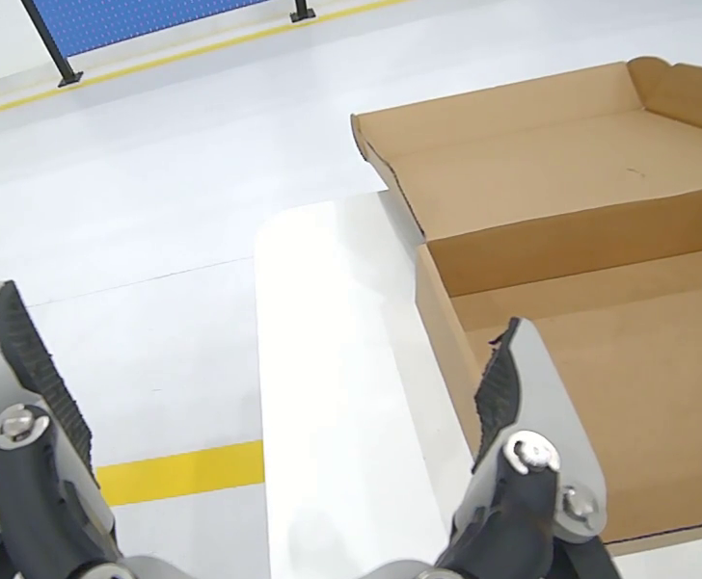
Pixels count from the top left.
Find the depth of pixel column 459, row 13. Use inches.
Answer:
Approx. 97.0 inches
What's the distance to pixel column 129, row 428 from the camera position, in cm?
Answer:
Approx. 108.4 centimetres
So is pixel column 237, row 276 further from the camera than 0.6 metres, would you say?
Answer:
Yes
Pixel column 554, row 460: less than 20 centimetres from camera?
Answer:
Yes
